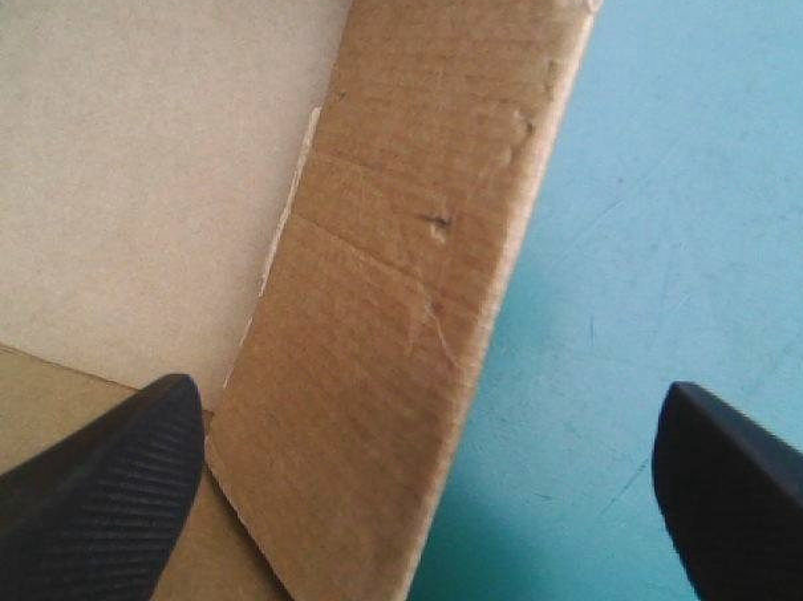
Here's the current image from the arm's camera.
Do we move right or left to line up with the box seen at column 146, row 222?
Left.

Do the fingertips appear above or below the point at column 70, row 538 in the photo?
Above.

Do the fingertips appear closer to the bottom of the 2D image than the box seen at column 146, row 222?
Yes.

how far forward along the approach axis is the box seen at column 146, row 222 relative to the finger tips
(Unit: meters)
0.121 m.

